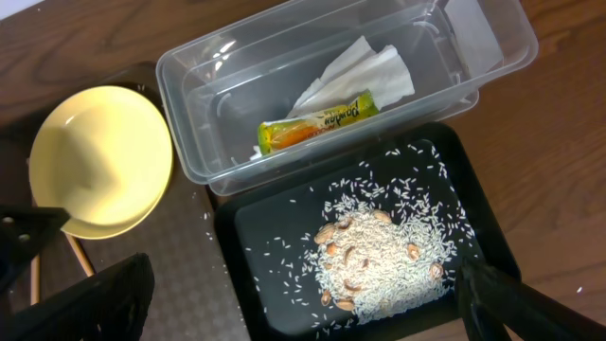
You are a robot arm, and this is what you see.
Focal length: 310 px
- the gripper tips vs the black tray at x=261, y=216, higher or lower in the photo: lower
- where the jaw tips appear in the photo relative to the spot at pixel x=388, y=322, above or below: above
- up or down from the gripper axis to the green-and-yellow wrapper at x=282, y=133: down
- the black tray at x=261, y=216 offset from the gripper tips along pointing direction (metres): 0.23
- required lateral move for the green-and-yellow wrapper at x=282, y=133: left
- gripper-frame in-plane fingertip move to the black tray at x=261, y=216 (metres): 0.05 to the left and 0.13 down
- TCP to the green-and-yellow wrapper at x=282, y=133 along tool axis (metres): 0.24
